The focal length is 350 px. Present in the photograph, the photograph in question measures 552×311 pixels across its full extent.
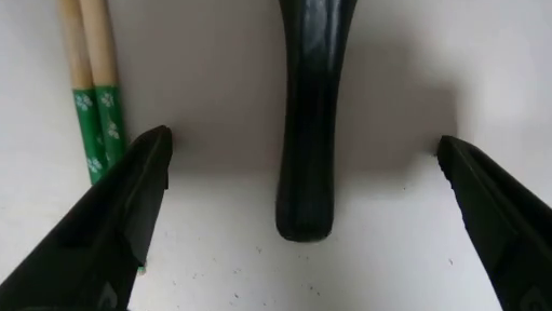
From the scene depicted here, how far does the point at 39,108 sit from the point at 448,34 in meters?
0.143

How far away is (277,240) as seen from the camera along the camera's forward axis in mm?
140

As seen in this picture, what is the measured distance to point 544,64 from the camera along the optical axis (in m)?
0.123

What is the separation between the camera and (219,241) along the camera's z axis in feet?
0.455

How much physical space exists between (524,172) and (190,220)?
13.1 centimetres

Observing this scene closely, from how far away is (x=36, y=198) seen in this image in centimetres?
13.1

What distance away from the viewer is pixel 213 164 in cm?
12.9

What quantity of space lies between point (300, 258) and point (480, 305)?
0.084m

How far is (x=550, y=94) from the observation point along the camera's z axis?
4.97 inches

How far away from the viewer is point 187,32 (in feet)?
0.383

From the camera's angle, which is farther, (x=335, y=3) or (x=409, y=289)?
(x=409, y=289)

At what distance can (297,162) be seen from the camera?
4.62 inches

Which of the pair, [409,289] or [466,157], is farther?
[409,289]

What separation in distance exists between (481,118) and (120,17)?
13.1 cm

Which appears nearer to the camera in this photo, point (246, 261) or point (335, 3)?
point (335, 3)

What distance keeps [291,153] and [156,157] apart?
0.140ft

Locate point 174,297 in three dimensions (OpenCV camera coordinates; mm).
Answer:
(-42, 59, 147)

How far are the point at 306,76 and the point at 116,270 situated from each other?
0.074m

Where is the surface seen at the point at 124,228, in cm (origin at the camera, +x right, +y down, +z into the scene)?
(-3.6, 1.7, 8.4)

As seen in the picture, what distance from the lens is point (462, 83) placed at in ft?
0.408

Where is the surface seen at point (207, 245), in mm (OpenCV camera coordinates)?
(-27, 35, 139)
